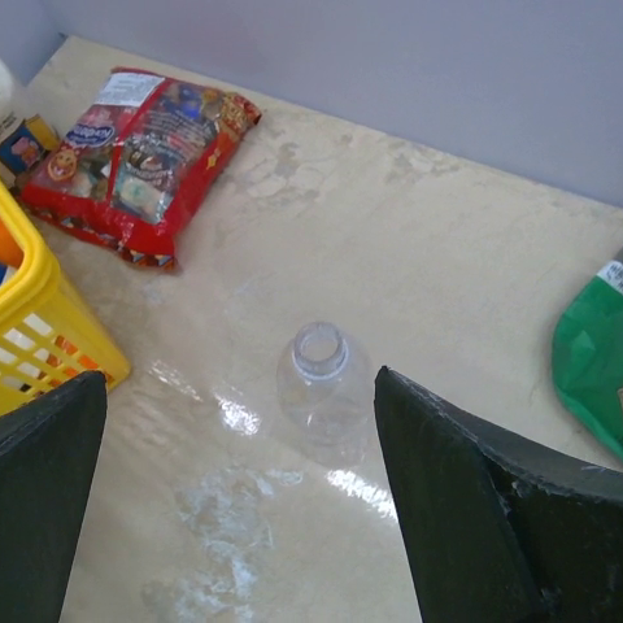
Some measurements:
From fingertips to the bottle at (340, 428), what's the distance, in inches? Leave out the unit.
12.8
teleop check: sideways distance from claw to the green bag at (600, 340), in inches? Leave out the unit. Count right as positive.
10.6
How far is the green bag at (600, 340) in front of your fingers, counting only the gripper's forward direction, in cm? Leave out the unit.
14.8
